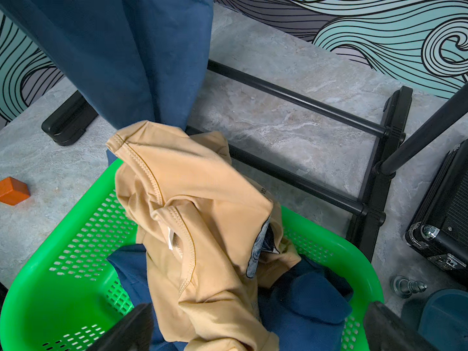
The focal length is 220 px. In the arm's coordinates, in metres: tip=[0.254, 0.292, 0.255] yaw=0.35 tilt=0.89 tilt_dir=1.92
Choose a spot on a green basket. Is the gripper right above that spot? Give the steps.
Green basket: pixel (67, 300)
Going straight down, the gripper lands at: (254, 303)
Error right in the picture ≈ -0.243 m
Error up in the picture ≈ -0.002 m
Picture right, in the arm's axes = (cos(yaw), sin(yaw)) = (cos(0.35), sin(0.35)) = (0.939, 0.343)
Picture up, in the arm's axes = (-sin(yaw), cos(yaw)) = (-0.343, 0.939)
Move = error right · picture right + error up · picture up = -0.243 · (0.939, 0.343) + (-0.002) · (-0.343, 0.939) = (-0.227, -0.085) m
New position = tip + move = (0.254, 0.292) + (-0.227, -0.085) = (0.027, 0.207) m
Length of the move = √((-0.227)² + (-0.085)²) = 0.242 m
Lined up (within 0.02 m)? 0.242 ≥ 0.02, so no
